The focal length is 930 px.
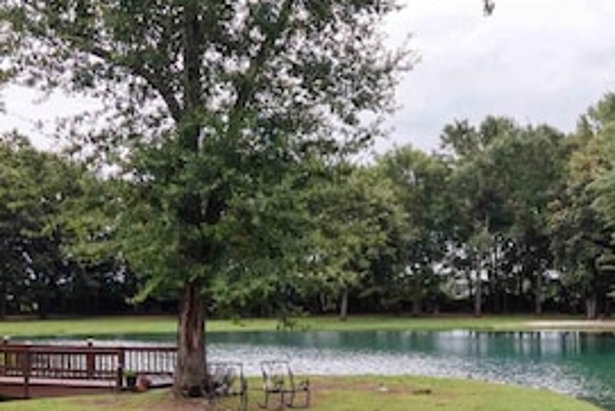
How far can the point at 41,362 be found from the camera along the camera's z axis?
26.9 m

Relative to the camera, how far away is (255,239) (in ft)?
71.7

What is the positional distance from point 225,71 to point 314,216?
403cm

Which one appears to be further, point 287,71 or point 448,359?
point 448,359

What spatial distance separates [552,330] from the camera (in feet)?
213

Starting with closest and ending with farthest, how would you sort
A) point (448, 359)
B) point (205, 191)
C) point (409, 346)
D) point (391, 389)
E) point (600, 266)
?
point (205, 191), point (391, 389), point (448, 359), point (409, 346), point (600, 266)

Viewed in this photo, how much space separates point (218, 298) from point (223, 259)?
3.11 feet

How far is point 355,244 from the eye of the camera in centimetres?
2486

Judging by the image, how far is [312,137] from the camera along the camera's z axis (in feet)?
77.2

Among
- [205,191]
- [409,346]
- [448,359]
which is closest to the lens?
[205,191]

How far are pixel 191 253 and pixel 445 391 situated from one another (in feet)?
25.3

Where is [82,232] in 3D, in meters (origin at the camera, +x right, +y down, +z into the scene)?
(-5.23, 0.69, 22.84)

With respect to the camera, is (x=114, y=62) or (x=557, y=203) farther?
(x=557, y=203)

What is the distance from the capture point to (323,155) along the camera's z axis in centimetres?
2357

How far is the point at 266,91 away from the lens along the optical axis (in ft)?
78.0

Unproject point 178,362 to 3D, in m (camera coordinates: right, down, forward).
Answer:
(-3.23, 3.96, 23.72)

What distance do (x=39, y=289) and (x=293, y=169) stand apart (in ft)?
211

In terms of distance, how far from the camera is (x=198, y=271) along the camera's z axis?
70.8 feet

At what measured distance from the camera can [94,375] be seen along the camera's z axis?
26178 millimetres

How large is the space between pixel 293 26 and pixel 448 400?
10071 mm

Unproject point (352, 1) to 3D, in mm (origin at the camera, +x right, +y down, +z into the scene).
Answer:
(1208, -5142, 24415)

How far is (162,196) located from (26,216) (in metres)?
60.7

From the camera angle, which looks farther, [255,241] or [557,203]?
[557,203]
